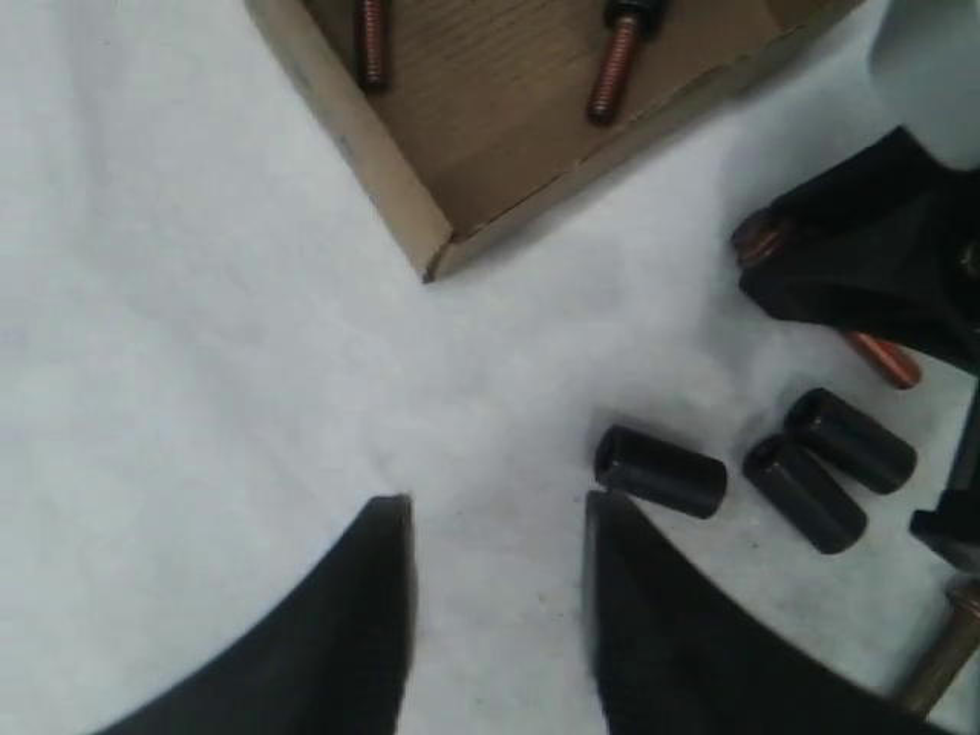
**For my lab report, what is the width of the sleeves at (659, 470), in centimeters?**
Roughly 1.7 centimeters

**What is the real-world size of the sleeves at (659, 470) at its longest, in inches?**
Roughly 1.5 inches

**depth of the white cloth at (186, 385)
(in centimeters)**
Roughly 20.5 centimeters

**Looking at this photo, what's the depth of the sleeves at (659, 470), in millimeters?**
Roughly 213 millimeters

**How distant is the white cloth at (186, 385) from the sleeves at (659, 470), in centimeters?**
Roughly 13.2 centimeters

